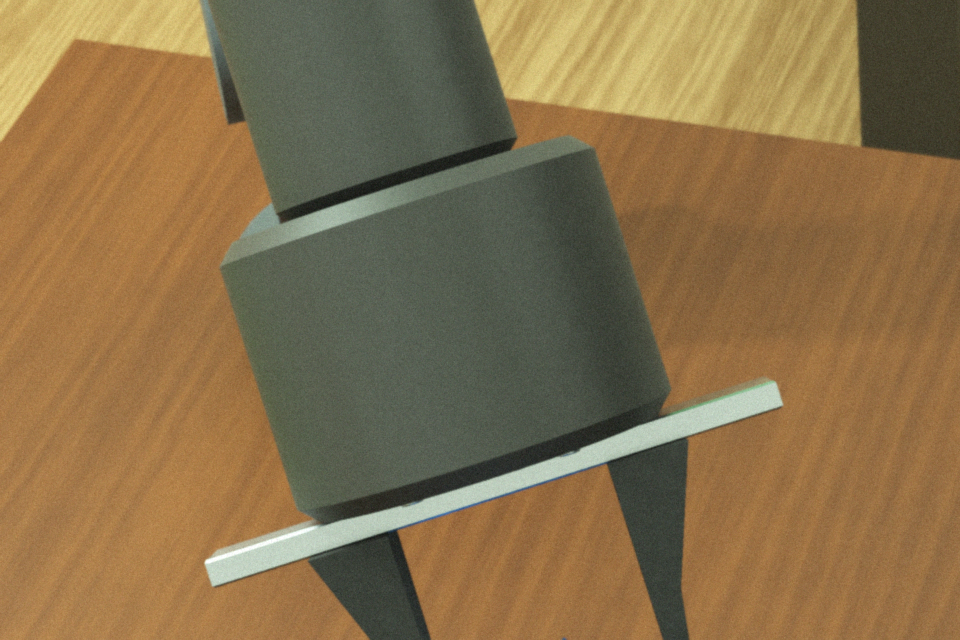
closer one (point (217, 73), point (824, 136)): point (217, 73)
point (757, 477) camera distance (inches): 42
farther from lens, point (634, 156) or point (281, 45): point (634, 156)
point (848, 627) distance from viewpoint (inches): 40
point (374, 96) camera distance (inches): 25
